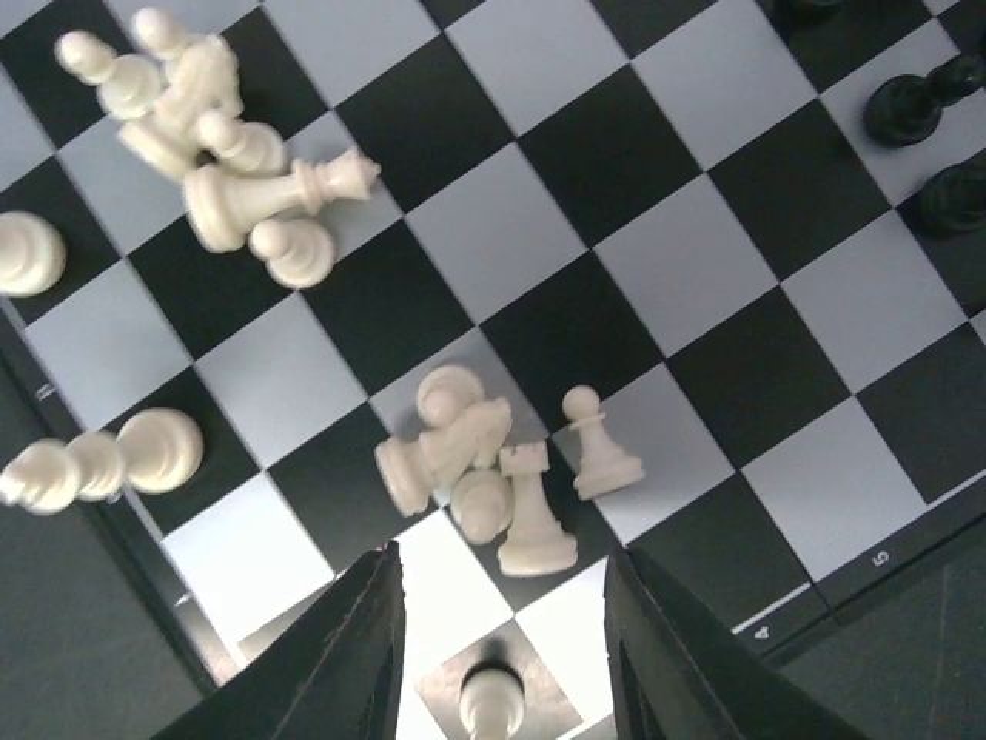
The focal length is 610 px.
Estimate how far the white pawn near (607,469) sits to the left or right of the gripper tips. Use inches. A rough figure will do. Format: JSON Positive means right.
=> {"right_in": 1}
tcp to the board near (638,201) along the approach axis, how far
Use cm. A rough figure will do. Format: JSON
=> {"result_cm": 7}
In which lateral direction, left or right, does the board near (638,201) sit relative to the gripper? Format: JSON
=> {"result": "right"}
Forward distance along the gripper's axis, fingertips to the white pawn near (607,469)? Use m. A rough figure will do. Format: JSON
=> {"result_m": 0.04}
